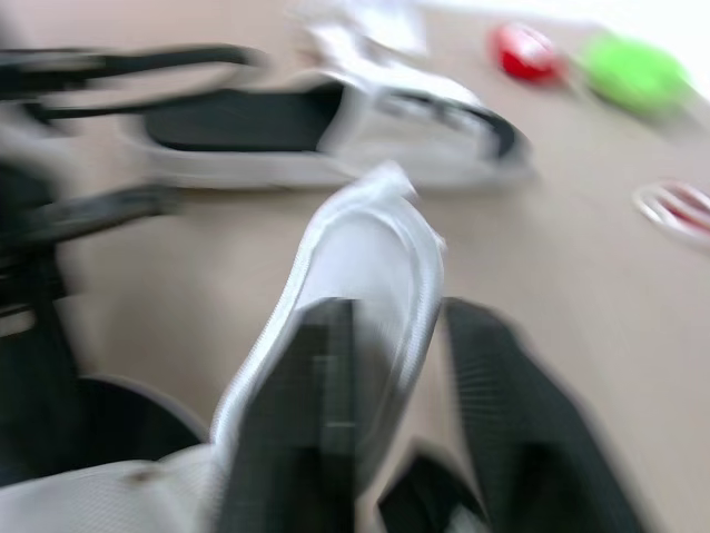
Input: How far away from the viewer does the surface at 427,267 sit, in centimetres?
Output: Roughly 9.6 cm from the viewpoint.
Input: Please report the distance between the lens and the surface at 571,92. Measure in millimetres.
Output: Close to 442 mm.
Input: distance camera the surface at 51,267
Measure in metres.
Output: I'd say 0.144 m.
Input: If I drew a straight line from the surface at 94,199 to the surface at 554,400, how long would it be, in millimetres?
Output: Looks like 150 mm.
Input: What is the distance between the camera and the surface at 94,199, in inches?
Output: Approximately 5.8 in.
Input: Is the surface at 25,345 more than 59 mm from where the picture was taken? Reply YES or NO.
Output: YES.
